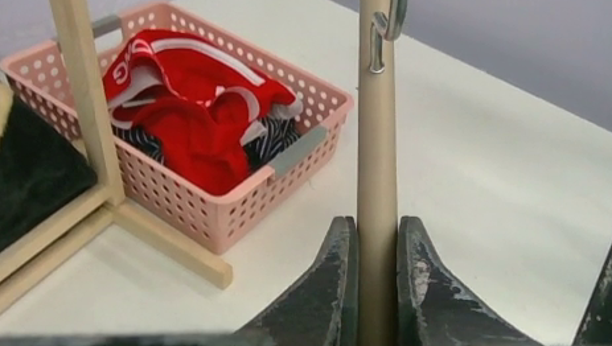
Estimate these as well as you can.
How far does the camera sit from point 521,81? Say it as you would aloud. eighty-six centimetres
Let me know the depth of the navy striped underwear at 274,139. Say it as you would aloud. sixty centimetres
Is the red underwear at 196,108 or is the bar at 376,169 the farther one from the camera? the red underwear
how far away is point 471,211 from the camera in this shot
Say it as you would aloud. sixty-one centimetres
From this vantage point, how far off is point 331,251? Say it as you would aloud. twelve centimetres
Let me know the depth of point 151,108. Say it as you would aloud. fifty-seven centimetres
